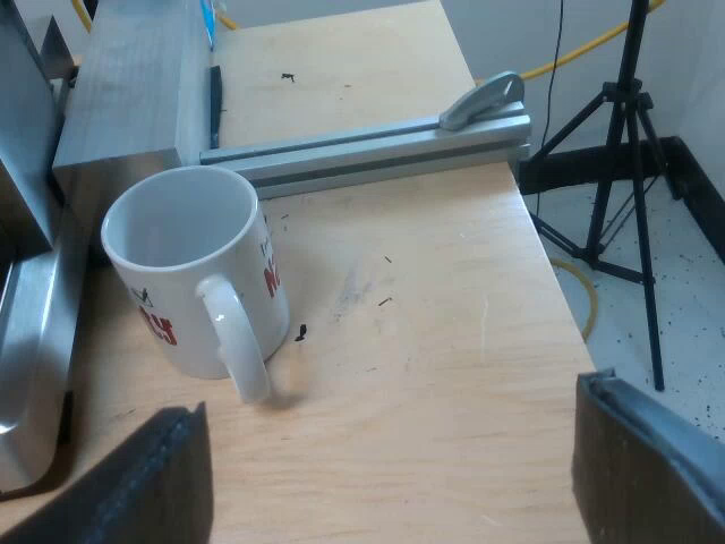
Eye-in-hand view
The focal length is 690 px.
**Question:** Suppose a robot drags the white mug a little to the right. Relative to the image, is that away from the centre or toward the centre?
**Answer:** toward the centre

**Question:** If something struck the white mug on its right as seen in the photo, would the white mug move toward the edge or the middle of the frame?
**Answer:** the edge

